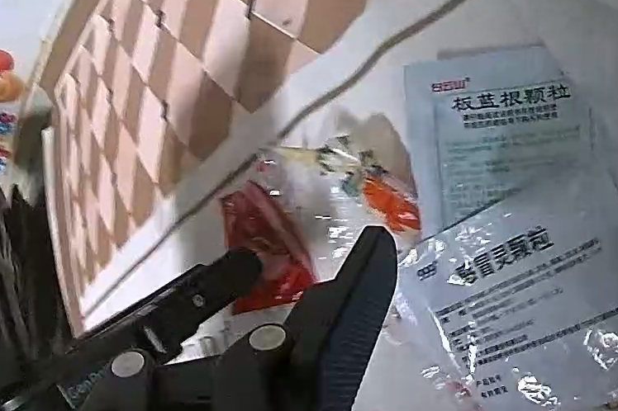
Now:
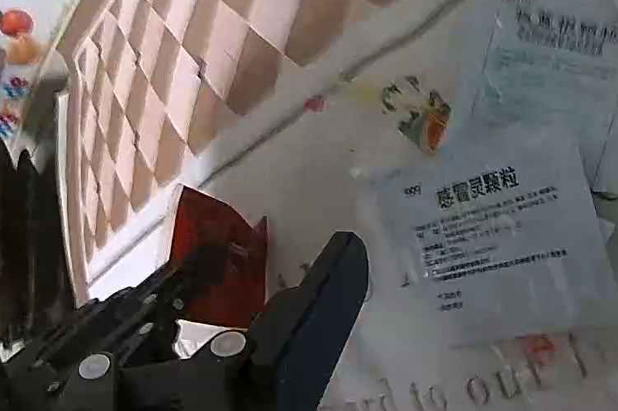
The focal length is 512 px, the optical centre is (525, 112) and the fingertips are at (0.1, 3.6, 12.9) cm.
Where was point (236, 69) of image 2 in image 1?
[195, 114]
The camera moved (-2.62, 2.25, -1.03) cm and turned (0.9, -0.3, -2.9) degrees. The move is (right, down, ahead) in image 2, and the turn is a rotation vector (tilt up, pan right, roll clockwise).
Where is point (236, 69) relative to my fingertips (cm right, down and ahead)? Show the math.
Match in image 1: (195, 114)
Lens distortion: too large to triangulate
Depth by eye ≈ 30.2 cm
Right of the camera ≈ -19.3 cm
Down from the camera ≈ -2.8 cm
Offset = (right, down, depth) - fingertips = (-19.3, -2.8, 30.2) - (0.1, 3.6, 12.9) = (-19.4, -6.4, 17.3) cm
Between the fingers? no
